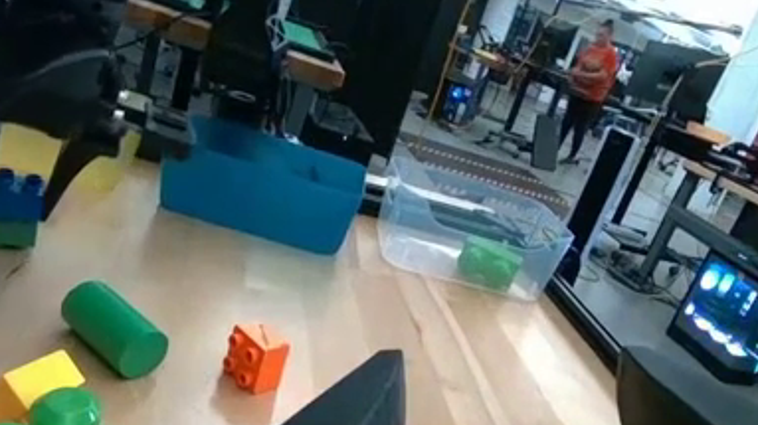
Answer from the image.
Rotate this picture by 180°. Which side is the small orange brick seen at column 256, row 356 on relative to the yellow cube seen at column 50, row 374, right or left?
left

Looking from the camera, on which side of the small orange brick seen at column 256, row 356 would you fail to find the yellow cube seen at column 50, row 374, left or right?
right

